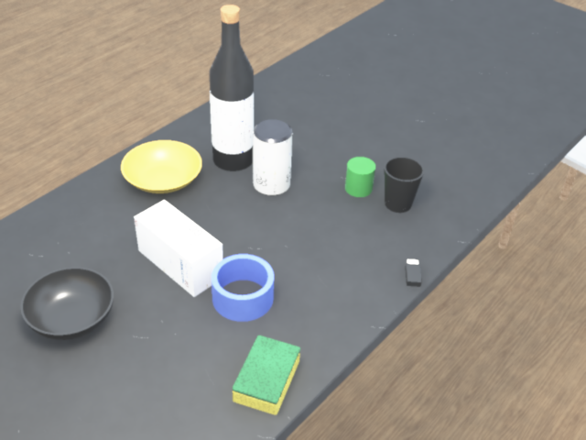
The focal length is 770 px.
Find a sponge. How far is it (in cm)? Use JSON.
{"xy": [266, 375], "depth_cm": 103.2}
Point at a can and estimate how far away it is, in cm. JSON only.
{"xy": [272, 157], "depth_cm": 129.2}
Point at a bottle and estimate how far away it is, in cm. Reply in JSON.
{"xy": [232, 98], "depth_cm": 129.5}
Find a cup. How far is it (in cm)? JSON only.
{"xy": [401, 190], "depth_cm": 128.8}
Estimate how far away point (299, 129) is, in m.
1.504
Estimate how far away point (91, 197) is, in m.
1.334
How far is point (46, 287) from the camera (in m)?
1.144
